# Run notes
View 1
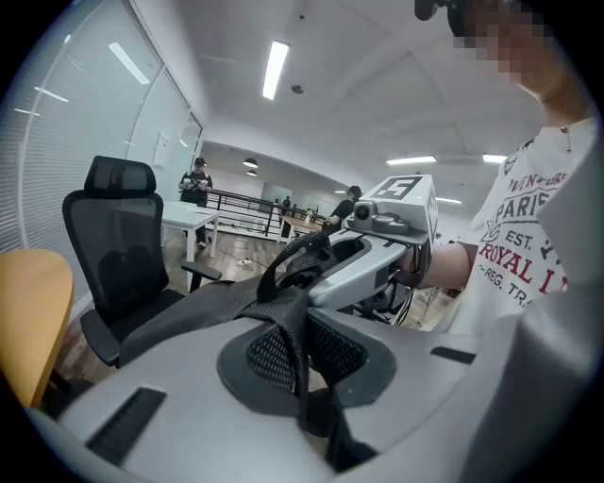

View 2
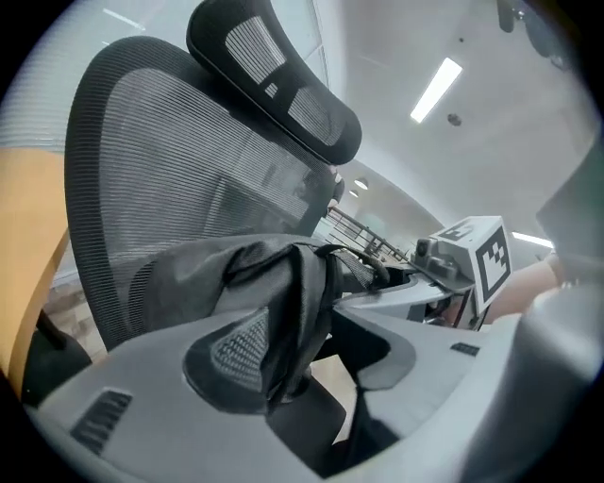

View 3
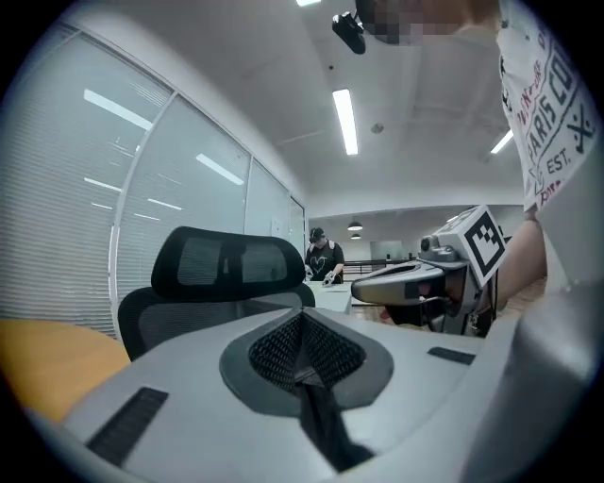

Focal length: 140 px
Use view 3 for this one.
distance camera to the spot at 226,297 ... 31 centimetres.
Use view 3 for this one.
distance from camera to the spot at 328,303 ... 99 centimetres.
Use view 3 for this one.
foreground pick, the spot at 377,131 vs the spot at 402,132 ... The spot at 377,131.
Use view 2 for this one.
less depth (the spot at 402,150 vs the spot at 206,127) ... The spot at 206,127.
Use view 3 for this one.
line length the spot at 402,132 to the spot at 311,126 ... 193 centimetres.
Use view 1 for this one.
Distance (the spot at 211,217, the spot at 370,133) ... 398 centimetres.
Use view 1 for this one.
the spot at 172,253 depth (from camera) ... 172 centimetres.
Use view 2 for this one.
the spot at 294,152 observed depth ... 28 centimetres.
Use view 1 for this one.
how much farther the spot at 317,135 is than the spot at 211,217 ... 164 centimetres.
